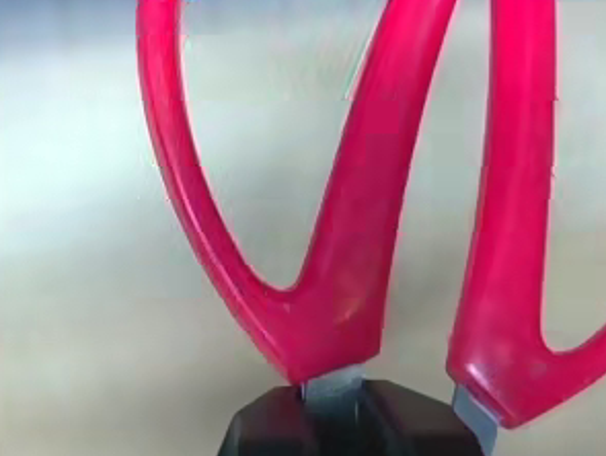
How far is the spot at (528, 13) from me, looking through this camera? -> Looks like 3.7 inches.
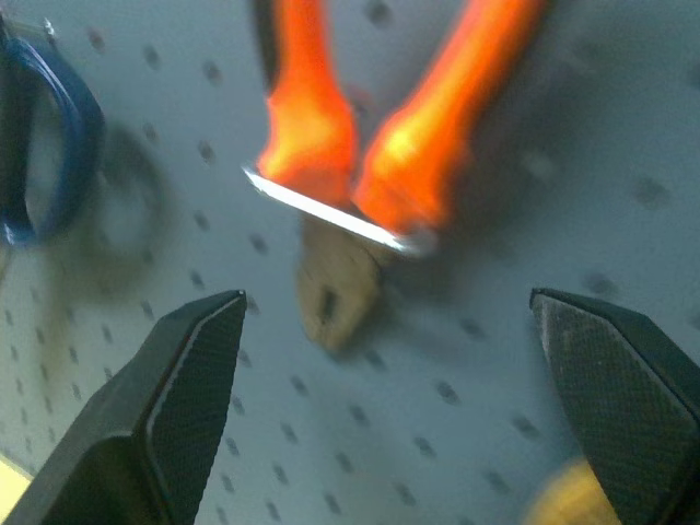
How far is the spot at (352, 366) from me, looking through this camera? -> Looks like 5.5 inches.
